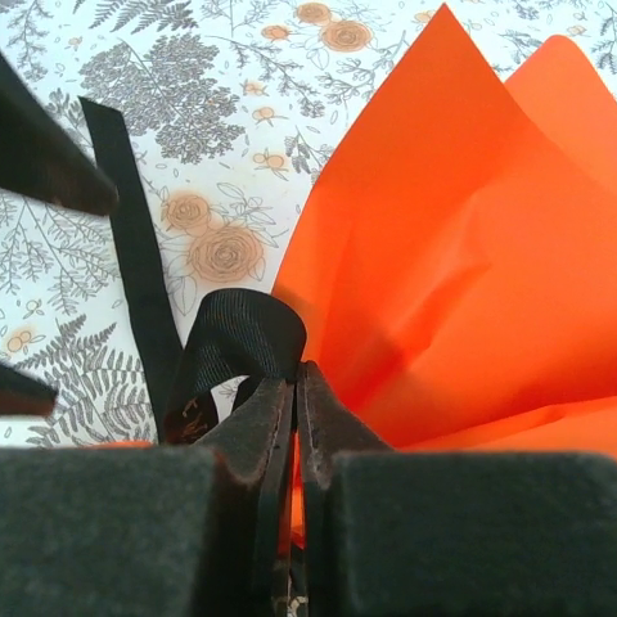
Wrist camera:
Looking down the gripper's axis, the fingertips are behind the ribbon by fourteen centimetres.
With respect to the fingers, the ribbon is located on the left.
